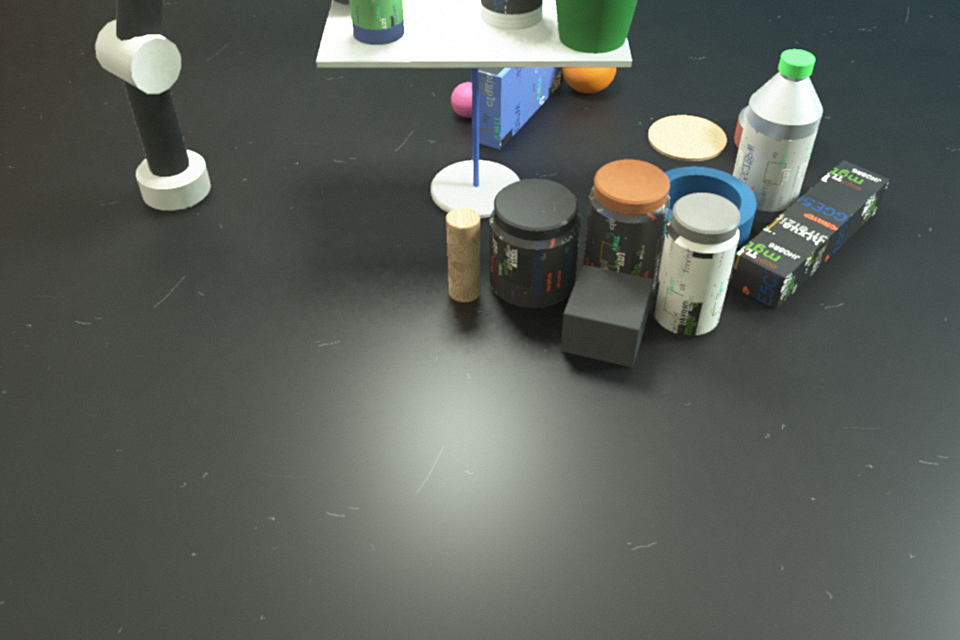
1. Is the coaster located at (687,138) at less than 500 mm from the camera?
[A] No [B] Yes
A
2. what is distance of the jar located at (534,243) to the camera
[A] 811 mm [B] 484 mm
A
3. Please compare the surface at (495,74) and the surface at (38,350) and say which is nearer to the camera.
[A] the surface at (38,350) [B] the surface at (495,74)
A
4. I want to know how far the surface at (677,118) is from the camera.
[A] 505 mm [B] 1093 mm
B
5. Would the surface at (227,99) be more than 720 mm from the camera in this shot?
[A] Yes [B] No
A
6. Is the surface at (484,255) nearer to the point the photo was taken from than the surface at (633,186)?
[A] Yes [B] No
B
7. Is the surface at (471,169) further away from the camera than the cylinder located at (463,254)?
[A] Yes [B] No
A
